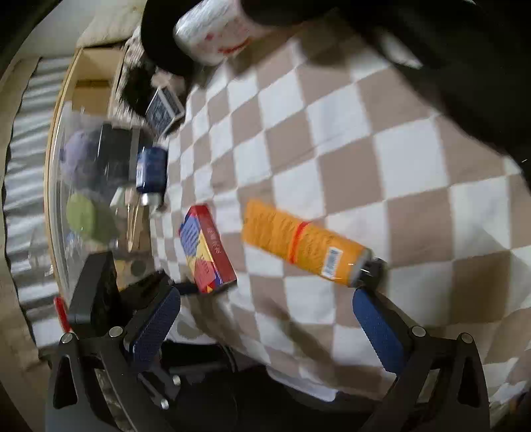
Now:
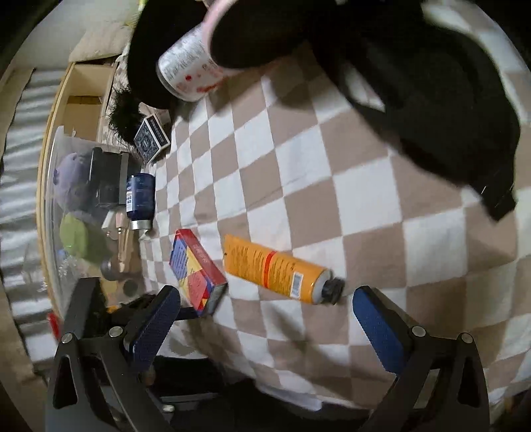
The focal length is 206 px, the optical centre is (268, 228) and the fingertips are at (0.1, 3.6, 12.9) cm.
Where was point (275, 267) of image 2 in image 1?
[306, 240]
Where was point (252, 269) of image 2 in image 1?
[276, 240]
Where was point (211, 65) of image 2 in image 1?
[235, 23]
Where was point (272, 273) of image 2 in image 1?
[302, 247]
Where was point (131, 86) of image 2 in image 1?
[145, 56]
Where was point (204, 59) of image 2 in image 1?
[228, 16]
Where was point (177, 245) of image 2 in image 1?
[189, 223]
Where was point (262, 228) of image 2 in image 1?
[290, 193]
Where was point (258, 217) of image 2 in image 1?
[285, 181]
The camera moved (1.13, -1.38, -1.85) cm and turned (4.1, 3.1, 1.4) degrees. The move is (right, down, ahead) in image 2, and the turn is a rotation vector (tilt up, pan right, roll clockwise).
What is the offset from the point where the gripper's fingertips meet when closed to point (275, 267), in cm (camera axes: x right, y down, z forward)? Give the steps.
In image 1: (306, 240)
Lens distortion: small
Without the rotation = (306, 240) rotated by (-4.1, -3.1, -1.4) degrees = (295, 254)
Disparity in x = 295 - 275 = 20 px
Pixels from centre = 295 - 268 = 27 px
Depth = (focal length * move right - pixels from centre * move ahead) / disparity = (206 * 1.13 - 27 * (-1.85)) / 20 = (232.78 - (-49.95)) / 20 = 282.73 / 20 = 14.1 cm
Right of the camera = (x - centre x) * depth / focal length = (275 - 268) * 14.1 / 206 = 0.5 cm
Down from the camera = (y - centre y) * depth / focal length = (267 - 228) * 14.1 / 206 = 2.7 cm
Offset = (right, down, depth) - fingertips = (0.5, 2.7, 14.1) - (0.1, 3.6, 12.9) = (0.4, -0.9, 1.2) cm
Between the fingers? maybe
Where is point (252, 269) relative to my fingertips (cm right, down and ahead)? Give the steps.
In image 1: (276, 240)
Lens distortion: small
Without the rotation = (276, 240) rotated by (-4.1, -3.1, -1.4) degrees = (265, 255)
Disparity in y = 255 - 269 = -14 px
Pixels from centre = 255 - 228 = 27 px
Depth = (focal length * move down - pixels from centre * move ahead) / disparity = (206 * (-1.38) - 27 * (-1.85)) / (-14) = (-284.28 - (-49.95)) / (-14) = -234.33 / (-14) = 16.7 cm
Right of the camera = (x - centre x) * depth / focal length = (252 - 268) * 16.7 / 206 = -1.3 cm
Down from the camera = (y - centre y) * depth / focal length = (269 - 228) * 16.7 / 206 = 3.3 cm
Offset = (right, down, depth) - fingertips = (-1.3, 3.3, 16.7) - (0.1, 3.6, 12.9) = (-1.4, -0.3, 3.8) cm
Between the fingers? no
